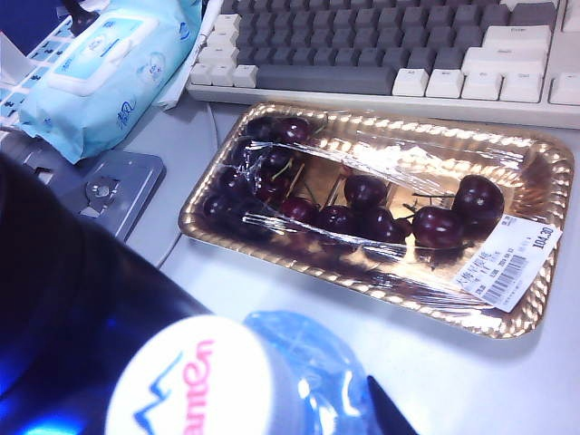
est. distance the thermos @ (73, 299) to the point at (128, 329) ... 2.1 cm
the point at (72, 383) distance from lens ... 10.4 cm
the keyboard @ (381, 51) / the point at (172, 117) distance ... 21.4 cm
camera-to-keyboard @ (381, 51) distance ... 32.4 cm
